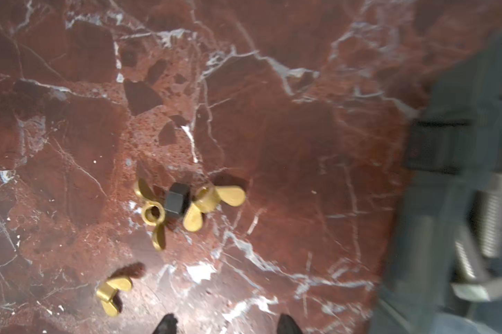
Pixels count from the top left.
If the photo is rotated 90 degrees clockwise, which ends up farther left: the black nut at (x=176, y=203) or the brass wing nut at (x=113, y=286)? the brass wing nut
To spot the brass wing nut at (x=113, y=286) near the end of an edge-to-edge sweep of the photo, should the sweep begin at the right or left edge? right
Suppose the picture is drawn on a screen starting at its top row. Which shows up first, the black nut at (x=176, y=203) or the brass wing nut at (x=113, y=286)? the black nut
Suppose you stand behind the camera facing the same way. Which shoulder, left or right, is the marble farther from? right
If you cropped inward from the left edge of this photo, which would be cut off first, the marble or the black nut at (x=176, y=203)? the marble
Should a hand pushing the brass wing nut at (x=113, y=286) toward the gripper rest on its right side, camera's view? no
